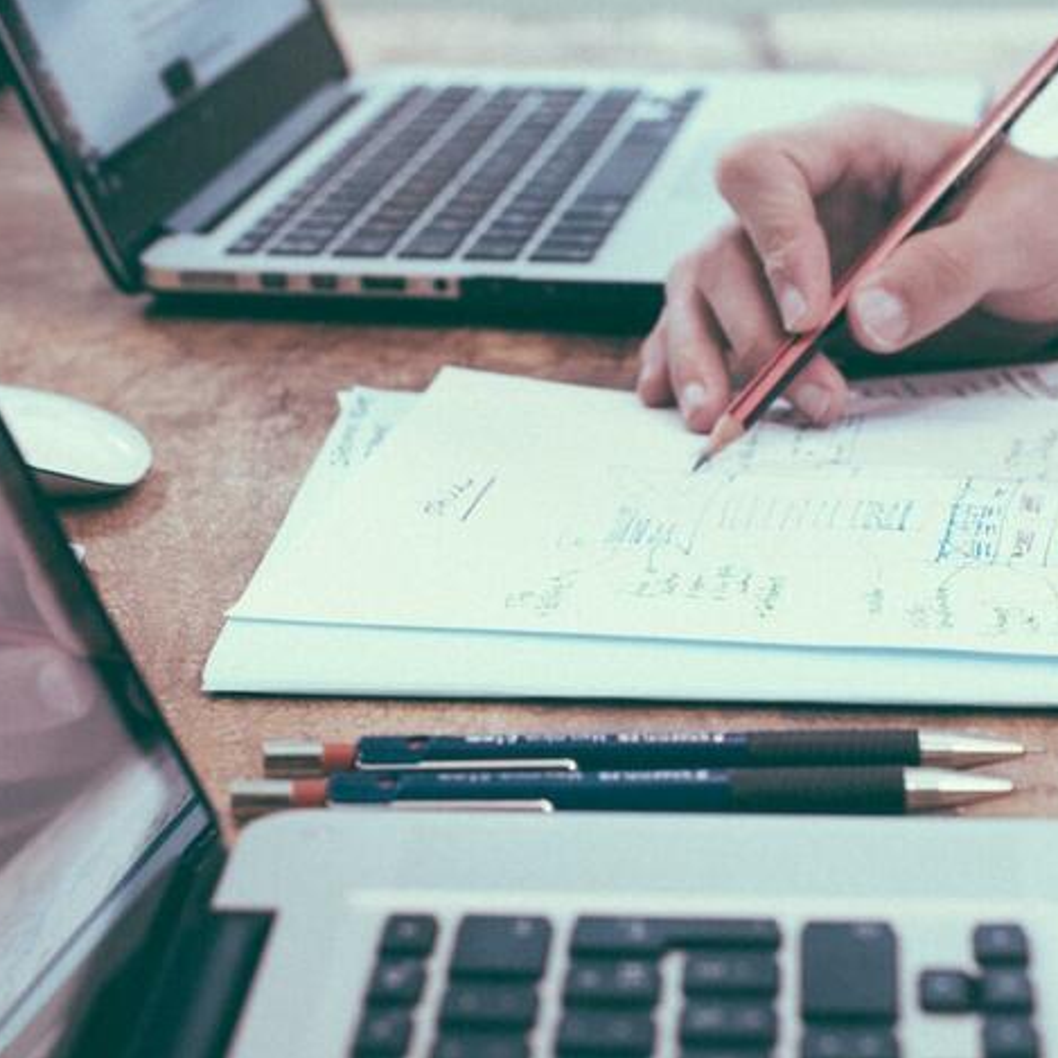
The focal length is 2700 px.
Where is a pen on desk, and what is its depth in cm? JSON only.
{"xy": [632, 790], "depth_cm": 51.0}
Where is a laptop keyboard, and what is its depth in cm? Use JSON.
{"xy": [686, 1054], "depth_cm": 43.0}
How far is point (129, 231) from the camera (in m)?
0.778
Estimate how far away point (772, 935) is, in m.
0.449
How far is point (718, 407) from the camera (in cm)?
67.1
